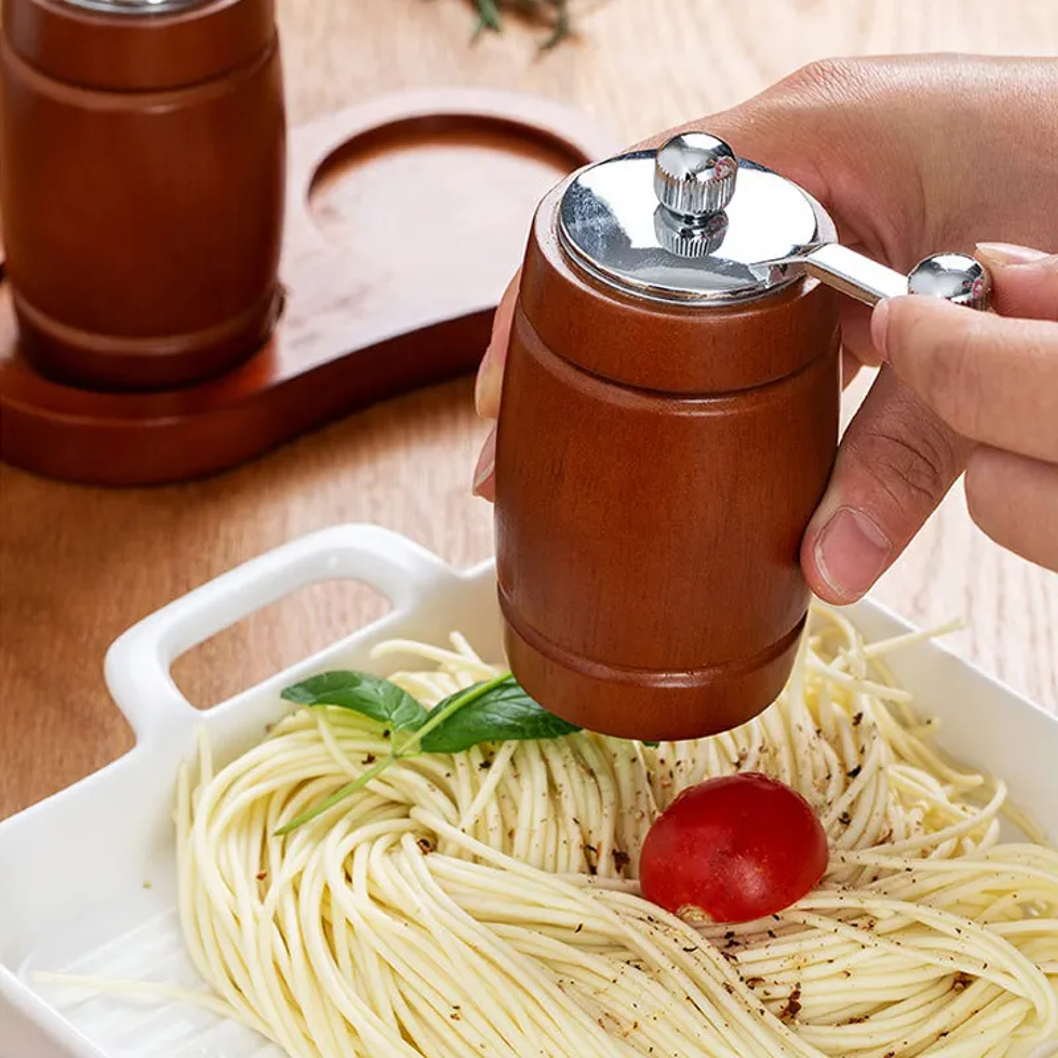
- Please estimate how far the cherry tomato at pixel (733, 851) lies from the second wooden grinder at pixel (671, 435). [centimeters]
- About 10.0 centimetres.
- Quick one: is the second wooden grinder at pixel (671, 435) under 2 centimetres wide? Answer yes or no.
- no
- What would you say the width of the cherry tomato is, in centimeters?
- roughly 2.6 centimetres
